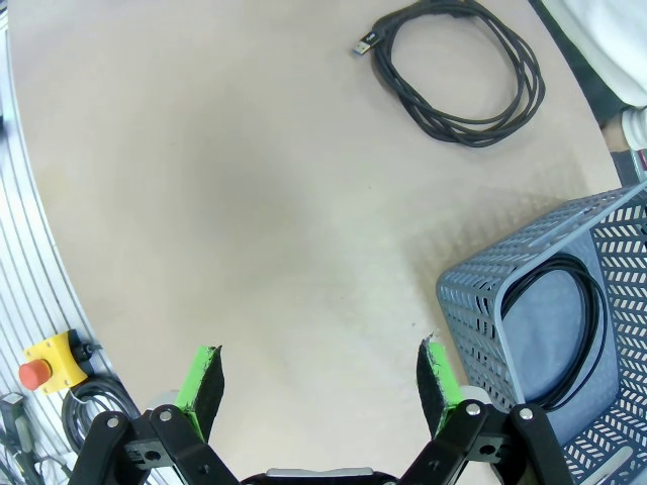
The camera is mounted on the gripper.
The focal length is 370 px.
I'm wondering how far the spot at pixel (606, 303) is from the yellow emergency-stop box located at (45, 369). Answer in a sentence.
Measured in 3D, the distance from the yellow emergency-stop box located at (45, 369) to the spot at pixel (606, 303) is 70.2 cm.
the depth at the yellow emergency-stop box located at (45, 369)? Answer in a sentence.
In this image, the depth of the yellow emergency-stop box located at (45, 369) is roughly 37.0 cm.
20 cm — is the spot at pixel (240, 196) closer than that to the camera? Yes or no?
no
What is the direct line distance between the spot at pixel (17, 324) and the spot at pixel (446, 292)? Answer in a sentence.
The real-world distance between the spot at pixel (17, 324) and the spot at pixel (446, 292) is approximately 60.8 cm.
What distance separates the spot at pixel (510, 156) from the camera? Answer in a sentence.
The spot at pixel (510, 156) has a depth from the camera of 32.5 cm.
How much distance separates the camera from the spot at pixel (233, 29)? Answer in a sentence.
The spot at pixel (233, 29) is at a depth of 30.1 cm.
Is the spot at pixel (17, 324) farther from the camera than the spot at pixel (446, 292)? Yes or no?
yes
Please report the distance between the lens and the spot at pixel (606, 303). Answer in a sentence.
The camera depth at the spot at pixel (606, 303) is 32.9 cm.
